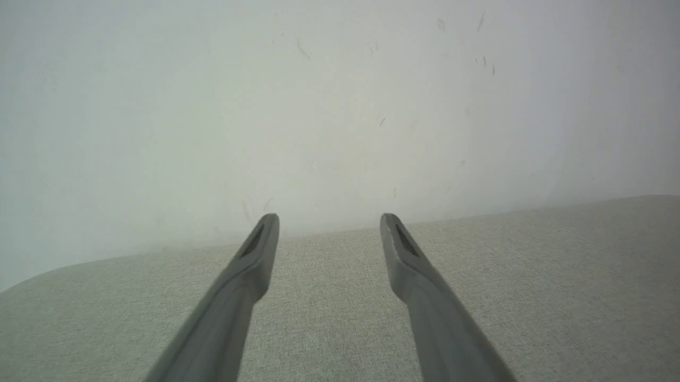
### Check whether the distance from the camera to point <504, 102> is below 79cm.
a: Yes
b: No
a

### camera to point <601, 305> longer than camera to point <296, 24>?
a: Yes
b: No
b

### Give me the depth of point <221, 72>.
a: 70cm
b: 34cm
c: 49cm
b

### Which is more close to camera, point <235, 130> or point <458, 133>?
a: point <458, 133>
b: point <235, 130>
b

